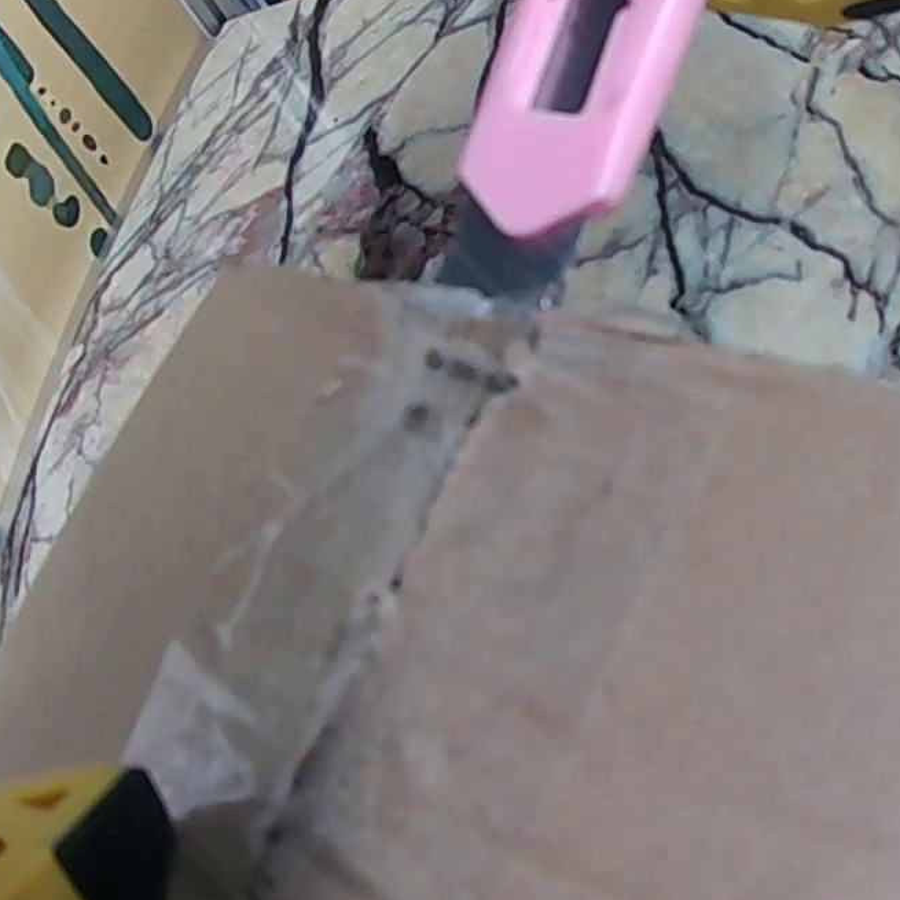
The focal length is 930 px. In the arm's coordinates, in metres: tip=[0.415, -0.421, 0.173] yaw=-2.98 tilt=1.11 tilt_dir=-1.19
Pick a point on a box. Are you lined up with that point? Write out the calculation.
Box: pixel (660, 669)
Where the gripper would land if lowered straight down: (517, 805)
Error right in the picture ≈ 0.021 m
Error up in the picture ≈ 0.010 m
Picture right, in the arm's axes = (cos(yaw), sin(yaw)) = (cos(-2.98), sin(-2.98)) = (-0.987, -0.161)
Picture up, in the arm's axes = (-sin(yaw), cos(yaw)) = (0.161, -0.987)
Move = error right * picture right + error up * picture up = 0.021 * (-0.987, -0.161) + 0.010 * (0.161, -0.987) = (-0.019, -0.013) m
New position = tip + move = (0.415, -0.421) + (-0.019, -0.013) = (0.396, -0.434) m
Length of the move = sqrt((-0.019)^2 + (-0.013)^2) = 0.023 m
Lined up (within 0.02 m)? 0.023 >= 0.02, so no
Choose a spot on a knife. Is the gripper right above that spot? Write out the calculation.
Knife: pixel (572, 90)
Where the gripper would land if lowered straight down: (517, 805)
Error right in the picture ≈ 0.016 m
Error up in the picture ≈ 0.087 m
Picture right, in the arm's axes = (cos(yaw), sin(yaw)) = (cos(-2.98), sin(-2.98)) = (-0.987, -0.161)
Picture up, in the arm's axes = (-sin(yaw), cos(yaw)) = (0.161, -0.987)
Move = error right * picture right + error up * picture up = 0.016 * (-0.987, -0.161) + 0.087 * (0.161, -0.987) = (-0.002, -0.088) m
New position = tip + move = (0.415, -0.421) + (-0.002, -0.088) = (0.413, -0.509) m
Length of the move = sqrt((-0.002)^2 + (-0.088)^2) = 0.088 m
Lined up (within 0.02 m)? 0.088 >= 0.02, so no
